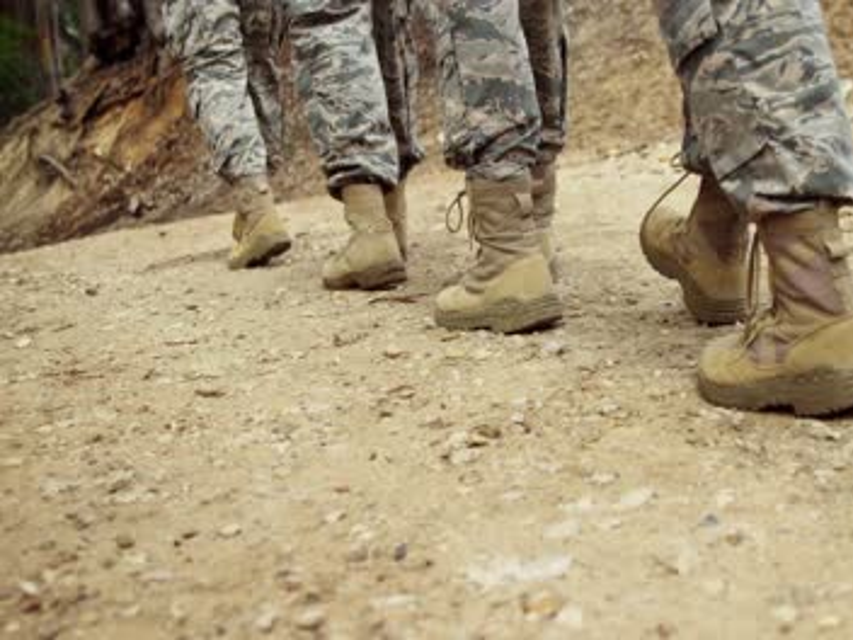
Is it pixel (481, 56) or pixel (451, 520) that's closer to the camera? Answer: pixel (451, 520)
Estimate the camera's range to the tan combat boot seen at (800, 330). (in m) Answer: 2.25 meters
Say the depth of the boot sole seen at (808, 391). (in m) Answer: 2.24 meters
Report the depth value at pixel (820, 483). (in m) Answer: 2.06 meters
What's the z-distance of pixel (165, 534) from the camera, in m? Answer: 2.05 meters
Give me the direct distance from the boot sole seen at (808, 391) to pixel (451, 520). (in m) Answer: 0.52 meters
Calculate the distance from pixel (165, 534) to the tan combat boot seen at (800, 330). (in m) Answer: 0.85 meters
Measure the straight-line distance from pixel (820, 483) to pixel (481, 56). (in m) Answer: 0.98 meters
